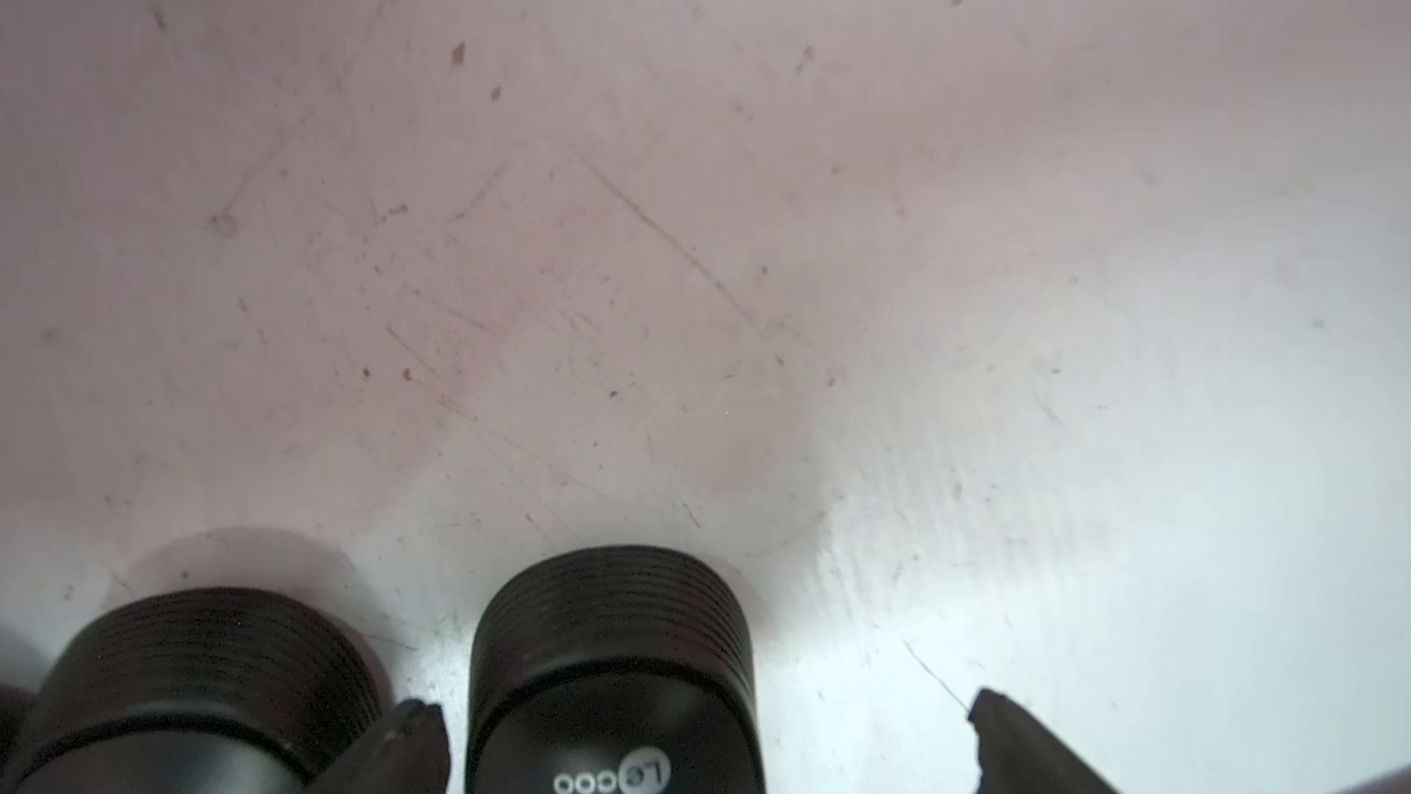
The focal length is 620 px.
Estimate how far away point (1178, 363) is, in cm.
14.5
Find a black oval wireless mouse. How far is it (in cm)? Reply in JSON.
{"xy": [616, 781], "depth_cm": 11.4}
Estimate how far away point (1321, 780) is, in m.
0.163
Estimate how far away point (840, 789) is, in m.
0.149
